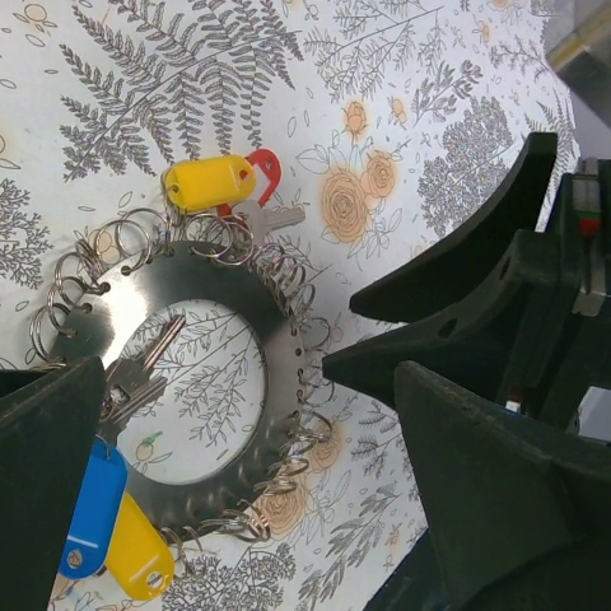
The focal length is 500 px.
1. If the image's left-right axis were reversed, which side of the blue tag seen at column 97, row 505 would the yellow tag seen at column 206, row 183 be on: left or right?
left
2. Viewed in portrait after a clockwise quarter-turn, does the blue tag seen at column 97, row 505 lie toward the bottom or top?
top
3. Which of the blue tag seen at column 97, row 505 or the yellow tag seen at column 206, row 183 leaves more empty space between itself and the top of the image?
the blue tag
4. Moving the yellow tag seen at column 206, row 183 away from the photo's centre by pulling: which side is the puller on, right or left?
left
